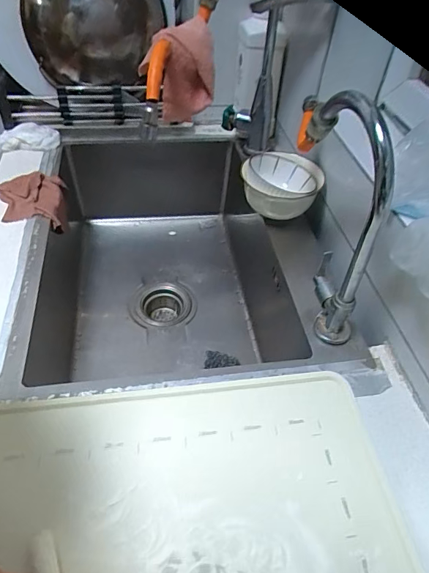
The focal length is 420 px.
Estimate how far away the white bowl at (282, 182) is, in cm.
70.4
